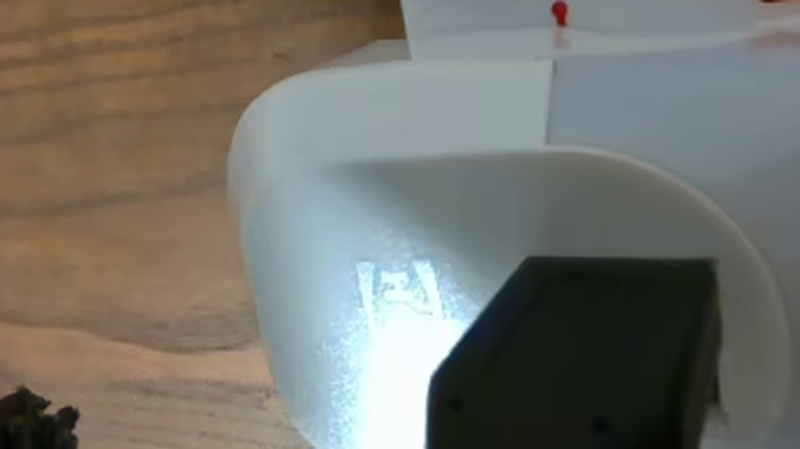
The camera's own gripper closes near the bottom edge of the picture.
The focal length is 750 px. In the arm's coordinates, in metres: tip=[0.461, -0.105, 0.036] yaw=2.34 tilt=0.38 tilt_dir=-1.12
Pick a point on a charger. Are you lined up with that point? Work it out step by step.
Charger: pixel (405, 211)
Going straight down, the gripper lands at: (395, 434)
Offset right in the image ≈ 0.006 m
Offset up in the image ≈ 0.037 m
Image right, in the arm's axes = (cos(yaw), sin(yaw)) = (cos(2.34), sin(2.34)) = (-0.696, 0.718)
Image up, in the arm's axes = (-sin(yaw), cos(yaw)) = (-0.718, -0.696)
Move = offset right × image right + offset up × image up = 0.006 × (-0.696, 0.718) + 0.037 × (-0.718, -0.696) = (-0.031, -0.021) m
Target = tip + move = (0.461, -0.105) + (-0.031, -0.021) = (0.430, -0.126) m
Distance to move = √((-0.031)² + (-0.021)²) = 0.037 m
Lined up (within 0.02 m)? 0.037 ≥ 0.02, so no
